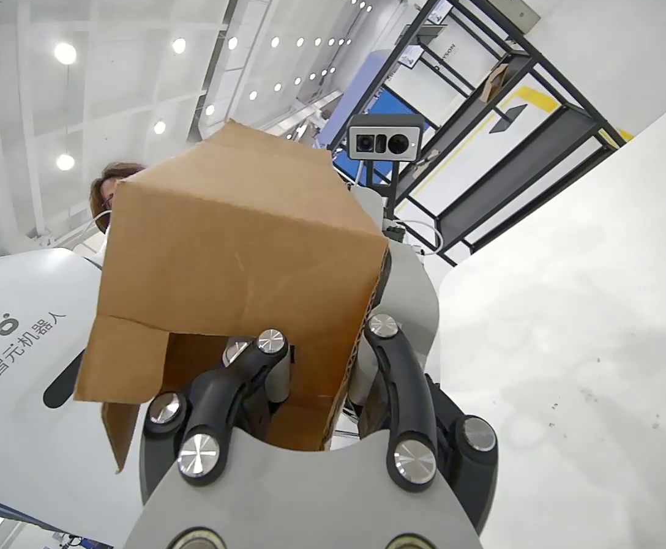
camera depth of the spot at (x=479, y=104) (millimetres) ... 1138
the spot at (x=288, y=241) depth (from camera) (millimetres) ... 110
the carton @ (x=233, y=248) camera range (millimetres) ... 106
farther target (the spot at (x=275, y=216), the spot at (x=529, y=139)) ... spot at (x=529, y=139)
distance from camera to the spot at (x=493, y=172) (millimetres) ... 1446
farther item, the spot at (x=565, y=349) vs the spot at (x=163, y=357) ... spot at (x=565, y=349)
